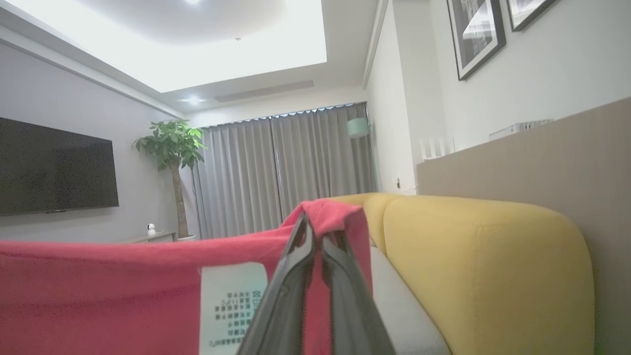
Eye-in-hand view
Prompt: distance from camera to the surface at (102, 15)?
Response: That's 2.08 m.

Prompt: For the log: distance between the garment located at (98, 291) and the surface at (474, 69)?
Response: About 1.78 m apart.

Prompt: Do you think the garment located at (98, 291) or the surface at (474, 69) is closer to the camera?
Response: The garment located at (98, 291) is closest.

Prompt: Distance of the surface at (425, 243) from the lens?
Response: Roughly 0.83 m from the viewpoint.

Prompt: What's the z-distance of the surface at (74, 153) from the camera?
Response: Approximately 2.22 m.

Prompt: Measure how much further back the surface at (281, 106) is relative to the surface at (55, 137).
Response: Roughly 1.80 m.

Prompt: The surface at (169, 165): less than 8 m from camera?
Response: Yep.

